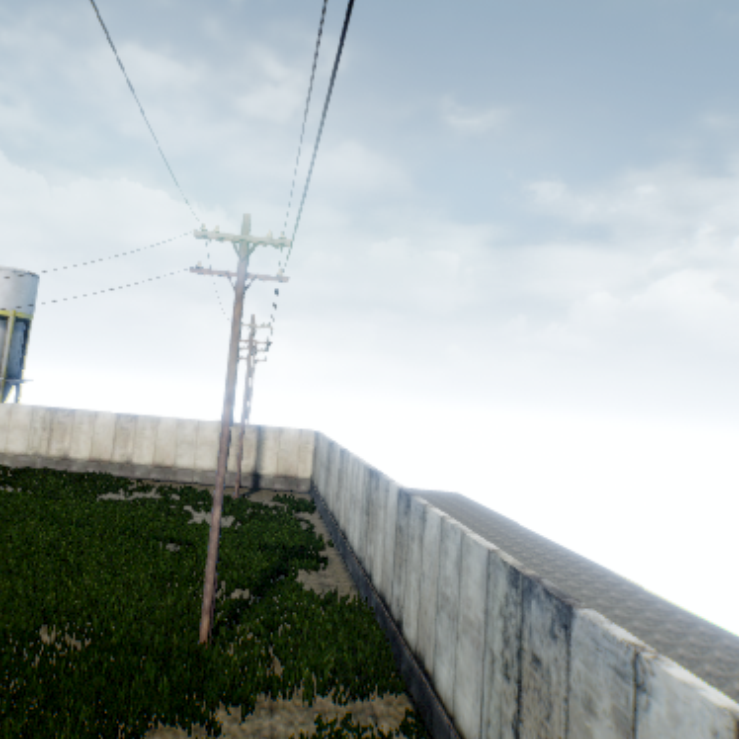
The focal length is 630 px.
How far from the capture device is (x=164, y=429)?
1455 inches

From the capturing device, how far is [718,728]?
5.26 m

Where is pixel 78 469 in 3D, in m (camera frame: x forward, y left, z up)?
(35.96, 17.16, -5.82)

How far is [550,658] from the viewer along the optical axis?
786cm

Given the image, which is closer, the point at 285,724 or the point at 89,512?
the point at 285,724

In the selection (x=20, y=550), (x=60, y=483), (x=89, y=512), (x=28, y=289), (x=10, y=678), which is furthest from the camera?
(x=28, y=289)

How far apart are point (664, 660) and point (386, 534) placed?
435 inches

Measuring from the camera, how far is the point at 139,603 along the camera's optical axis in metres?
15.5

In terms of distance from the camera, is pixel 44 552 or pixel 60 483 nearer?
pixel 44 552

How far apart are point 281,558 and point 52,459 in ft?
68.5

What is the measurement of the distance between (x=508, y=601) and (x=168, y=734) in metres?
6.30

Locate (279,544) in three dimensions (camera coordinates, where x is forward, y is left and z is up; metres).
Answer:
(23.74, 3.44, -6.37)

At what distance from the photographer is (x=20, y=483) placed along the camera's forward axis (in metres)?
30.1

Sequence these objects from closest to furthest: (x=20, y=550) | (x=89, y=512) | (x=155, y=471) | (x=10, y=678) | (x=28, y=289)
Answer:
(x=10, y=678) < (x=20, y=550) < (x=89, y=512) < (x=155, y=471) < (x=28, y=289)

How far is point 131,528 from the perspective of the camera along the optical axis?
934 inches

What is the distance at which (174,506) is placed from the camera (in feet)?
98.8

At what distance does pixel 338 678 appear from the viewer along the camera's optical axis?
13377mm

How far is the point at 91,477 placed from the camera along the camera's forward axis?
34.5 meters

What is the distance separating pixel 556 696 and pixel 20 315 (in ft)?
144

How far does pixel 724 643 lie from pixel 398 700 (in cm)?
1139

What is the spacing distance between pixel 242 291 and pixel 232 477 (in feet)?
82.1

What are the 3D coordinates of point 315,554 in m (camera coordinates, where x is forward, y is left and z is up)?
(24.28, 2.17, -6.82)

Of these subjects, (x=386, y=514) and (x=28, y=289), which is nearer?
(x=386, y=514)
